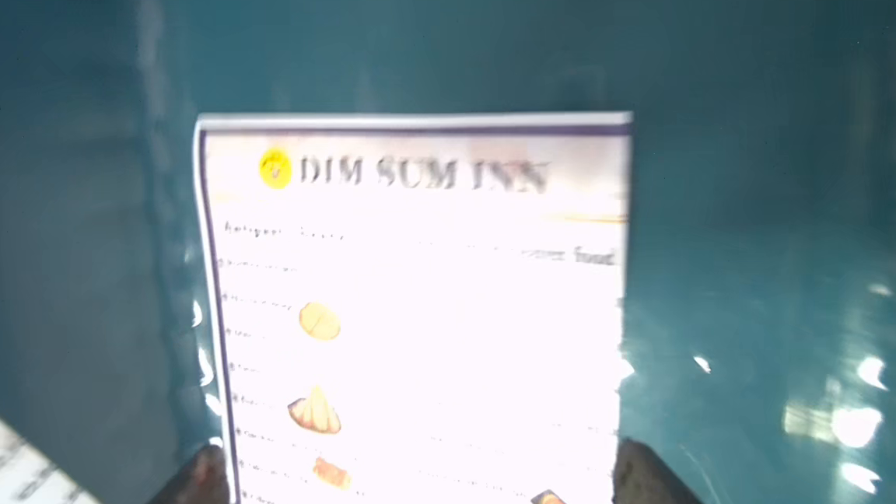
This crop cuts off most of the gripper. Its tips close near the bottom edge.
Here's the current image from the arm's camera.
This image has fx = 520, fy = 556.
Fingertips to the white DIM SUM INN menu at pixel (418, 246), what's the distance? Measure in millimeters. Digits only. 67
